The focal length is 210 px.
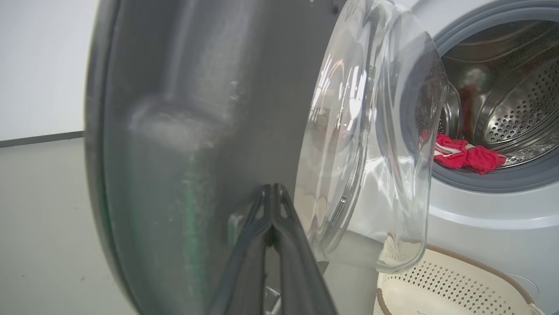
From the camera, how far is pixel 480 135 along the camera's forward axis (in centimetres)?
64.9

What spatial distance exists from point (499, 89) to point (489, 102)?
0.039 metres

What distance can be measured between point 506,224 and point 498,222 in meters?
0.012

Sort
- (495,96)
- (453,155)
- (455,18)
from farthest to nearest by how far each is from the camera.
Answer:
1. (495,96)
2. (453,155)
3. (455,18)

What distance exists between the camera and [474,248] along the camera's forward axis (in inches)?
18.16

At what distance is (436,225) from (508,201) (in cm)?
14.0

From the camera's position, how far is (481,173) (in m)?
0.439

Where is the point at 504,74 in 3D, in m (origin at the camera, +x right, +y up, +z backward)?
(0.613, 0.257, -0.552)

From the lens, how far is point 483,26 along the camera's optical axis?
311mm

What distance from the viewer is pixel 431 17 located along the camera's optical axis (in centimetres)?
34.1

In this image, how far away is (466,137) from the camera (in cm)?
66.9

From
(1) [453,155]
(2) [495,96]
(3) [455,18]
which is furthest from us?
(2) [495,96]

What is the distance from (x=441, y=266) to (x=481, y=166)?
253 millimetres

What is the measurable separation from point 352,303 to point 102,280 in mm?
619

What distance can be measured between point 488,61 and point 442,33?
37.9 centimetres

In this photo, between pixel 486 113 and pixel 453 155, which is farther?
pixel 486 113

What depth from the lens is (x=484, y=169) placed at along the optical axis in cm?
43.5

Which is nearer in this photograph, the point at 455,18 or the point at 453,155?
the point at 455,18

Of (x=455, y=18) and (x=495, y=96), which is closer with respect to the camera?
(x=455, y=18)

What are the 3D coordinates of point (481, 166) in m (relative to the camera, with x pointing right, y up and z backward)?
(0.425, 0.003, -0.439)

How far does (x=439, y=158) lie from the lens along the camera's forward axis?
460 mm

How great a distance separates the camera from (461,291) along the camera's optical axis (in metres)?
0.495

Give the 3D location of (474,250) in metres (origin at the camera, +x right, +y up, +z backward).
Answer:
(0.435, -0.184, -0.463)
